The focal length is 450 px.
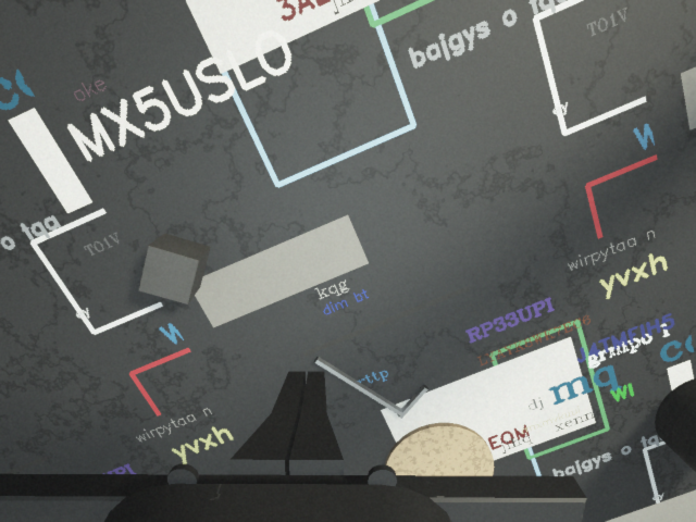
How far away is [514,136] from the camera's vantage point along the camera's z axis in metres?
0.276

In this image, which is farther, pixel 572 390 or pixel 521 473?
pixel 521 473

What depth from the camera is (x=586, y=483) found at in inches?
14.34

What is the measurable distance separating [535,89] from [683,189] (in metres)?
0.122

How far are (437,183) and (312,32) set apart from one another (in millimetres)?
114

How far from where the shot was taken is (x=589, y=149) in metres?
0.280

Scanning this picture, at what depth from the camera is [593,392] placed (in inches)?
13.26

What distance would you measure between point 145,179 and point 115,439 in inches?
7.66

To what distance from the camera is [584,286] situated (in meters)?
0.310

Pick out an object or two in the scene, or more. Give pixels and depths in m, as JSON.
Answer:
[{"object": "hex key", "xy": [370, 392], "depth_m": 0.322}, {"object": "coaster", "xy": [442, 451], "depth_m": 0.342}, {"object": "block", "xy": [174, 268], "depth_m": 0.261}]

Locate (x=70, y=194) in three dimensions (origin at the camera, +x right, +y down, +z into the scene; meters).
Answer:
(-0.169, -0.041, 0.273)

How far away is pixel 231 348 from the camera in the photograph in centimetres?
31.1

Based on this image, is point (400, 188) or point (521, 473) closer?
point (400, 188)

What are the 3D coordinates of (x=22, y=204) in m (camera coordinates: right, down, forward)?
(-0.198, -0.034, 0.274)

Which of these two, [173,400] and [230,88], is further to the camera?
[173,400]

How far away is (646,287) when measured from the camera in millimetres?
312

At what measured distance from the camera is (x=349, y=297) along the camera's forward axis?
0.303m

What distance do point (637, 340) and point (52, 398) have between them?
41.9 cm
